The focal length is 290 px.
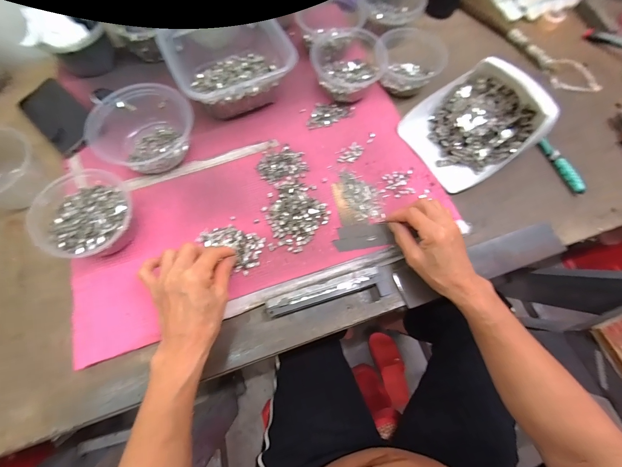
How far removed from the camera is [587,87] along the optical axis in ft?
1.729

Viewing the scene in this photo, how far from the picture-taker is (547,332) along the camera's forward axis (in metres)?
0.501

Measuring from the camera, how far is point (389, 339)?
96.9 cm

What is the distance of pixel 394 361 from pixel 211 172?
2.791 feet

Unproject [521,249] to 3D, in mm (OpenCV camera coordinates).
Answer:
(294, 22, 400)

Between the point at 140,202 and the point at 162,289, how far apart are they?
162 millimetres

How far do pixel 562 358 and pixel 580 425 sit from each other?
262 millimetres

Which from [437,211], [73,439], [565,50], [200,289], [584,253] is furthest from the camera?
[584,253]

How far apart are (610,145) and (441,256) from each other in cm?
42.7

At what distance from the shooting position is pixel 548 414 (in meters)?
0.296

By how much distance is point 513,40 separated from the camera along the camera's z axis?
0.554 meters

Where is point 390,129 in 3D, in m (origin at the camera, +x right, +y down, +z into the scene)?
(0.128, -0.169, 0.465)

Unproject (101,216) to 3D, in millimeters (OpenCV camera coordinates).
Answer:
(-259, -21, 355)

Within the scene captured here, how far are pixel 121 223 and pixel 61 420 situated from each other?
23.0cm

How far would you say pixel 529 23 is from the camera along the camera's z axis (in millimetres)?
595

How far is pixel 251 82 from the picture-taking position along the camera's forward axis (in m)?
0.429

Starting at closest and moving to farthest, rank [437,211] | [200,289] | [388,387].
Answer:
1. [200,289]
2. [437,211]
3. [388,387]

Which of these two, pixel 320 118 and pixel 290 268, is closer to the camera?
pixel 290 268

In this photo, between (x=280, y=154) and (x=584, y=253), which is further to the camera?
(x=584, y=253)

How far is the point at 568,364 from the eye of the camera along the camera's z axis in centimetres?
48.0

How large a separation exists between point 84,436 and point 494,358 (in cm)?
94.9

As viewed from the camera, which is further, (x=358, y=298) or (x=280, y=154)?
(x=280, y=154)

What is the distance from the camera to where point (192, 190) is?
41.9 cm
